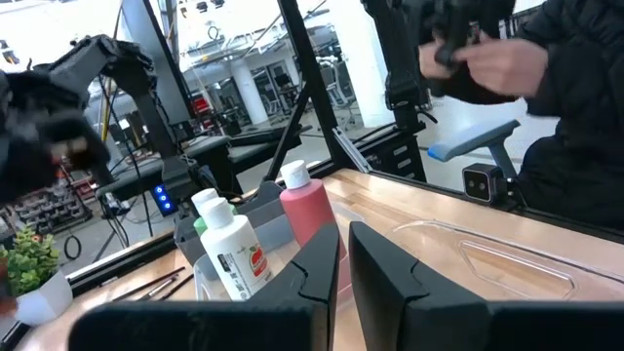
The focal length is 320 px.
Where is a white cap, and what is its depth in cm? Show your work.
Location: (295, 175)
Edge pixels: (290, 162), (299, 186)
Size in pixels = √((299 − 290)² + (186 − 162)²) = 26 px
Physical size ≈ 2.9 cm
Distance = focal length × physical size ÷ size in pixels = 320 × 2.9 ÷ 26 = 35.7 cm
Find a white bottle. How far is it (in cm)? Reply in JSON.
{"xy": [230, 243], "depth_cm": 31.5}
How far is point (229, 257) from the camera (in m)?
0.317
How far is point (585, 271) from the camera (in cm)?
29.3
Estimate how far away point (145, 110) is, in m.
0.648
